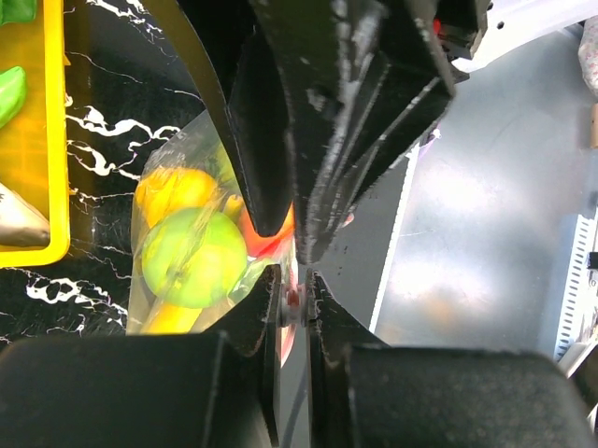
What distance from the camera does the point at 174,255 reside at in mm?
262

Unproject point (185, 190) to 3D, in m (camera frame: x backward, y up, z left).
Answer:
(-0.298, 0.030, 0.094)

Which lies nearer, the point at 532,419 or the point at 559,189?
the point at 532,419

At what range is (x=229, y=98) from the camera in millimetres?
105

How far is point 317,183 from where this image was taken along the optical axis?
0.342 ft

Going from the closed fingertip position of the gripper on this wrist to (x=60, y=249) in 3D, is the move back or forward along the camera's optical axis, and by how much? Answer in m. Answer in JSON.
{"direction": "forward", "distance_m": 0.144}

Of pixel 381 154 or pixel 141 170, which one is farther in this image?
pixel 141 170

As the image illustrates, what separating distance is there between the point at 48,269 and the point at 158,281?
0.504 ft

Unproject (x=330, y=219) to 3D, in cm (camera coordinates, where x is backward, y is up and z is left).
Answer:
(-12.9, 0.3, -1.1)

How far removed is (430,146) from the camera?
501 millimetres

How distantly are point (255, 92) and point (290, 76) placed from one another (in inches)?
1.34

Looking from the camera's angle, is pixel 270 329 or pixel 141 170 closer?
pixel 270 329

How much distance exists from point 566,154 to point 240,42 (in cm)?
68.2

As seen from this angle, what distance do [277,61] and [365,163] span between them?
5.7 cm

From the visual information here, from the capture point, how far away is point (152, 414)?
0.030 metres

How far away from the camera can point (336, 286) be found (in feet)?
1.452

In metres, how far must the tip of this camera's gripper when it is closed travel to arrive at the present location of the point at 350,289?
0.312

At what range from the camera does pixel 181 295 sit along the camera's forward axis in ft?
0.865

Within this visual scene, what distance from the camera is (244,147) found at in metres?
0.118

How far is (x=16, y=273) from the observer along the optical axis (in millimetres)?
332

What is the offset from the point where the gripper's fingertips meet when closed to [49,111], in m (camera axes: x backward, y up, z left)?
(-0.143, 0.113, 0.201)

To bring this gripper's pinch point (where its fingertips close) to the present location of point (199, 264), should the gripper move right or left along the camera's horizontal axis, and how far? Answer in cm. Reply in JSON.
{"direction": "left", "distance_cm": 7.0}

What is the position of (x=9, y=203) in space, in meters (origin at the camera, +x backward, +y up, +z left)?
(-0.294, 0.020, 0.237)

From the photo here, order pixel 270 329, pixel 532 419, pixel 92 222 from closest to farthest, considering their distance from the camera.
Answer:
pixel 532 419 < pixel 270 329 < pixel 92 222

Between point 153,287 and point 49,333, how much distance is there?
0.154m

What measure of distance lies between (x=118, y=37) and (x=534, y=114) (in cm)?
59.8

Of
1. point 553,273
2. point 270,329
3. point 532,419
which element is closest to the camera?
point 532,419
